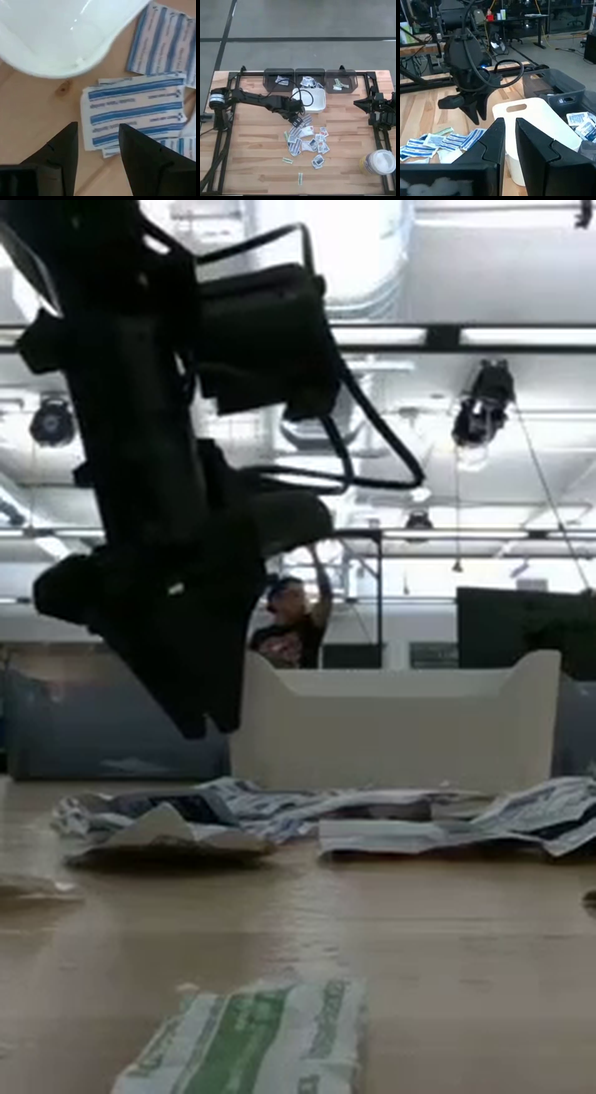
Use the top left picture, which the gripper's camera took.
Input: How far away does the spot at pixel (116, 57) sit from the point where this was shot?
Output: About 0.145 metres.
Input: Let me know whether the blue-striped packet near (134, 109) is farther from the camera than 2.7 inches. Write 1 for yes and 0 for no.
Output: 1
